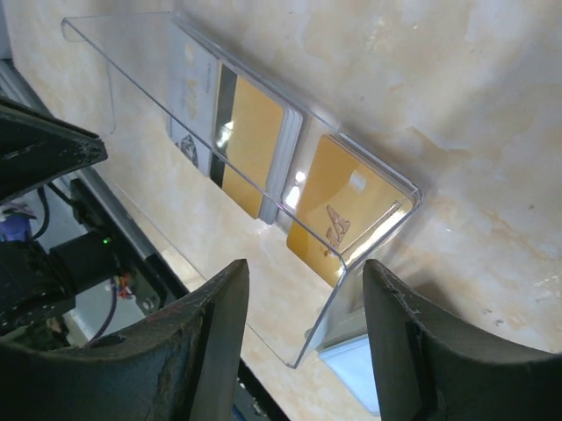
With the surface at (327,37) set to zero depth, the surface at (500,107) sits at -41 mm.
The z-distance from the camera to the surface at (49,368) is 43 mm.
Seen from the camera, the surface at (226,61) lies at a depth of 228 mm.
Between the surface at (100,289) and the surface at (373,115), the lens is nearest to the surface at (373,115).
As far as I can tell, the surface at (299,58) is 191 mm from the camera.
